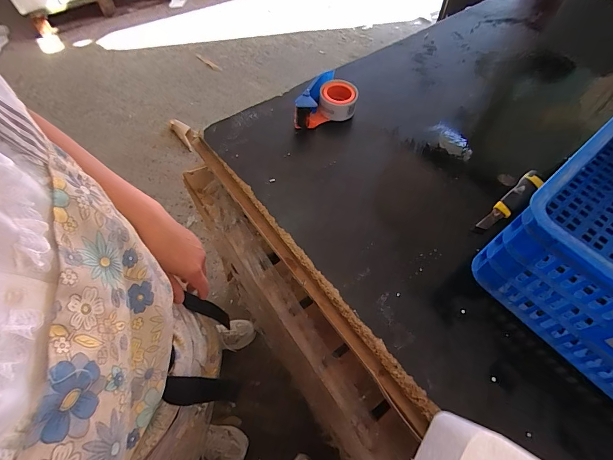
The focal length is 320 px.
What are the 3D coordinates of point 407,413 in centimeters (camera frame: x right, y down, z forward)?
(14.0, 25.2, 44.5)

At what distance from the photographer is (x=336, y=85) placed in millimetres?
698

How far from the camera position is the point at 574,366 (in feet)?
1.494

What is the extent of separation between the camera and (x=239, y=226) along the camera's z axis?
2.363ft

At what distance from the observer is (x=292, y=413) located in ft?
3.685

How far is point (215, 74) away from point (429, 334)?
209.3 centimetres

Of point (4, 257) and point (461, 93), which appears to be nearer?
point (4, 257)

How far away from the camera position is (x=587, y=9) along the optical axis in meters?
0.944

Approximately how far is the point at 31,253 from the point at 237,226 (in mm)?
517

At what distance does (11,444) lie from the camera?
6.87 inches

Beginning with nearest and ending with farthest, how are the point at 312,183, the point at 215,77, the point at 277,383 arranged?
the point at 312,183
the point at 277,383
the point at 215,77

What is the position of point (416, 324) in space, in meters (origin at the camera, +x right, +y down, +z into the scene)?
(0.168, 0.144, 0.492)

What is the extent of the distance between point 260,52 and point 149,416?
2.275 m

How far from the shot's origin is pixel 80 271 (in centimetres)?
22.3

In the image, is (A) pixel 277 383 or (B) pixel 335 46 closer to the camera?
(A) pixel 277 383

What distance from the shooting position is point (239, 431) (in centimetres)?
108.1

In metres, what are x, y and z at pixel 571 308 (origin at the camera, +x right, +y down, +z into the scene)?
(0.343, 0.102, 0.418)

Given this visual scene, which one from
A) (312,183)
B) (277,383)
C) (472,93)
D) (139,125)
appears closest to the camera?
(312,183)

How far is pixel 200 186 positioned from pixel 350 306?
19.01 inches

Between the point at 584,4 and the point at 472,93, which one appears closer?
the point at 472,93

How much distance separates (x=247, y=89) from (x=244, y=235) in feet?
5.229

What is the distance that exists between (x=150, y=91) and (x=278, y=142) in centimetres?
165.0

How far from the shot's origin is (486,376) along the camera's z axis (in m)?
0.450
